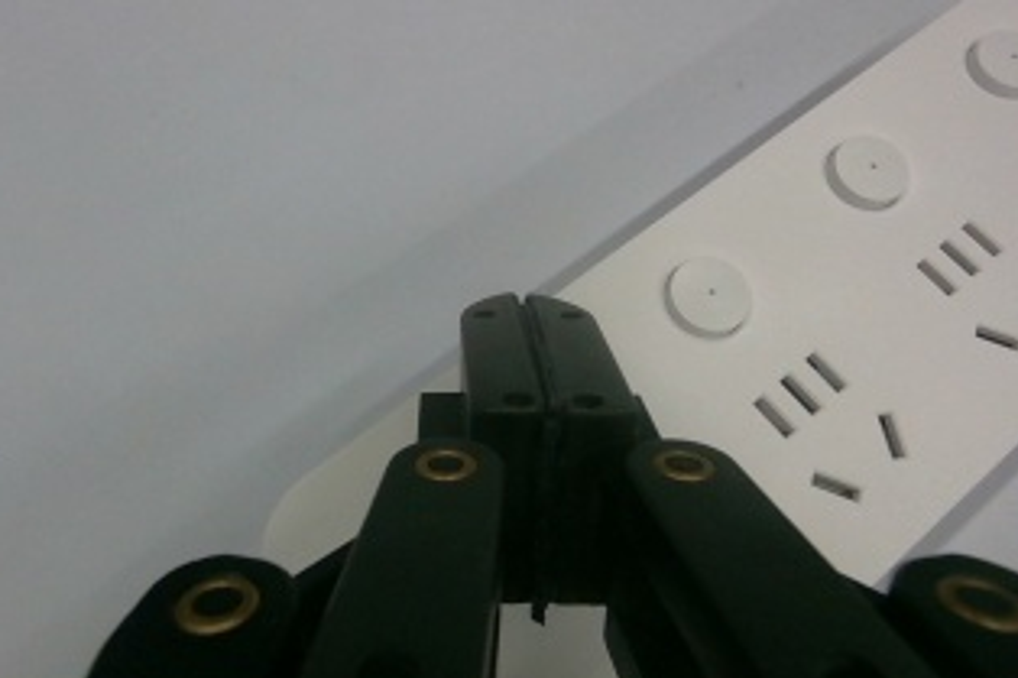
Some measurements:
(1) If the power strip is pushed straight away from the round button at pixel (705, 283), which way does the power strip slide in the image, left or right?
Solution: right
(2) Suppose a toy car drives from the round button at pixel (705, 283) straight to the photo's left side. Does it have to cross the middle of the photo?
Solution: yes
